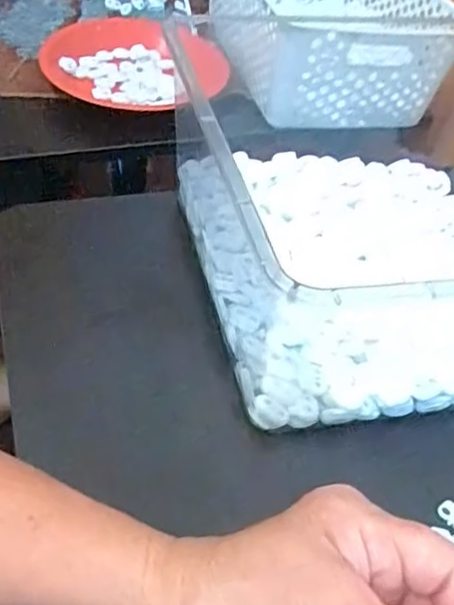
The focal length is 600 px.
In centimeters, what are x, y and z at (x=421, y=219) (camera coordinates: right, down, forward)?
(16.4, -7.1, 53.2)

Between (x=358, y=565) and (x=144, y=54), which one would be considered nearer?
(x=358, y=565)

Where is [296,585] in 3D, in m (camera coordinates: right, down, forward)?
(0.025, 0.103, 0.223)

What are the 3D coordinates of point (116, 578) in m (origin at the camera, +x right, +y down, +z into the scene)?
(-0.044, 0.110, 0.238)

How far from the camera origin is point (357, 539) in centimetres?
23.5

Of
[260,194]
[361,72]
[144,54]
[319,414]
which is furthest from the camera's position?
[144,54]

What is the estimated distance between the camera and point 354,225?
1.659 feet

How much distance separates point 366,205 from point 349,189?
23 millimetres

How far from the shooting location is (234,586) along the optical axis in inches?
8.91

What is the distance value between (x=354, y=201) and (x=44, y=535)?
1.227 feet

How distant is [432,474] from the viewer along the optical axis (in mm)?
375

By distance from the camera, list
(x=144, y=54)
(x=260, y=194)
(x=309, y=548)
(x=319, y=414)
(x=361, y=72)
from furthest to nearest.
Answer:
(x=144, y=54) → (x=361, y=72) → (x=260, y=194) → (x=319, y=414) → (x=309, y=548)

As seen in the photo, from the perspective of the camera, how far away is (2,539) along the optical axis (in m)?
0.25

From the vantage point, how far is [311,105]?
0.61 metres

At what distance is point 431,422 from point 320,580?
8.01 inches

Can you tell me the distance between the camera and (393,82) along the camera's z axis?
615 mm

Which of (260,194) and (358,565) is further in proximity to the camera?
(260,194)

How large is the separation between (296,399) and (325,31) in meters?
0.35

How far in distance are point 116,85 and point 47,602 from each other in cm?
52.3

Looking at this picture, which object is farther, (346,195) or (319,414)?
(346,195)

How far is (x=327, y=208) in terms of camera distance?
1.659 feet

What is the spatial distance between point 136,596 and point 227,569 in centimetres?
3.7

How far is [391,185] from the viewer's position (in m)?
0.55
